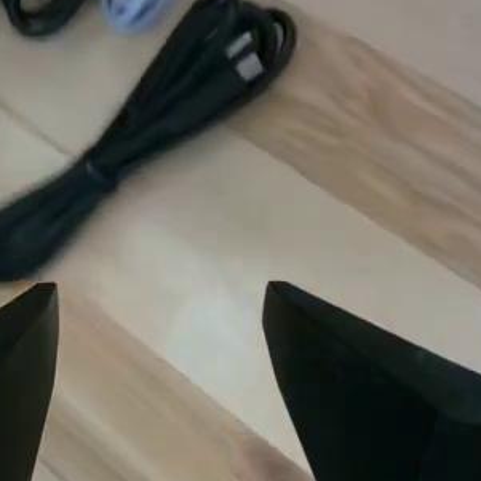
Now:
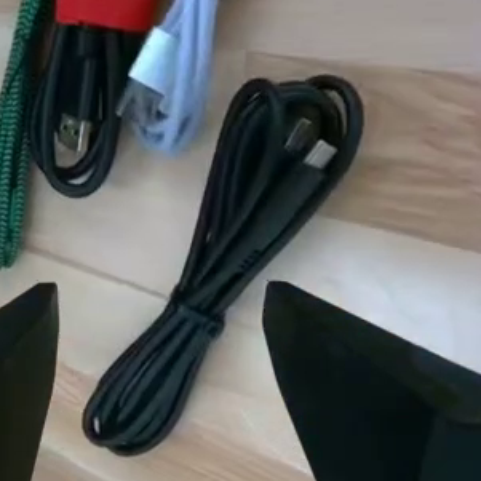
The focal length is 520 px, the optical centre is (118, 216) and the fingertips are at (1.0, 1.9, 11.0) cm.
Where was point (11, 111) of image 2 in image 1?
out of view
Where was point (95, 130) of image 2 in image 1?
out of view
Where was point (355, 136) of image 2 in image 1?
[281, 64]
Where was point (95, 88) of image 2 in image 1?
out of view
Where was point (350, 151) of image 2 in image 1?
[273, 73]
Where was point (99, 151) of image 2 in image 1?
[63, 5]
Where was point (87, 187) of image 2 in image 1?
[42, 30]
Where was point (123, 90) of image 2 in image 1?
out of view
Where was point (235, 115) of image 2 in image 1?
[196, 11]
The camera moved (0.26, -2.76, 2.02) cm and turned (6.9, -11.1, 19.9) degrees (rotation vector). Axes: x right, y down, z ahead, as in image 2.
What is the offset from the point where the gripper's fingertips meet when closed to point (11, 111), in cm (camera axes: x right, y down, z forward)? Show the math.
Match in image 1: out of view, so can't triangulate
Estimated depth ≈ 19.4 cm
Right of the camera = (x - centre x) × depth / focal length = (11 - 118) × 19.4 / 520 = -4.0 cm
Down from the camera = (y - centre y) × depth / focal length = (111 - 216) × 19.4 / 520 = -3.9 cm
Offset = (right, down, depth) - fingertips = (-4.0, -3.9, 19.4) - (1.0, 1.9, 11.0) = (-5.0, -5.8, 8.4) cm
Between the fingers? no
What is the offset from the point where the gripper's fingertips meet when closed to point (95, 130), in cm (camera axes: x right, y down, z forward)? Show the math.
Match in image 1: out of view, so can't triangulate
Estimated depth ≈ 17.7 cm
Right of the camera = (x - centre x) × depth / focal length = (95 - 118) × 17.7 / 520 = -0.8 cm
Down from the camera = (y - centre y) × depth / focal length = (130 - 216) × 17.7 / 520 = -2.9 cm
Offset = (right, down, depth) - fingertips = (-0.8, -2.9, 17.7) - (1.0, 1.9, 11.0) = (-1.8, -4.8, 6.7) cm
Between the fingers? no
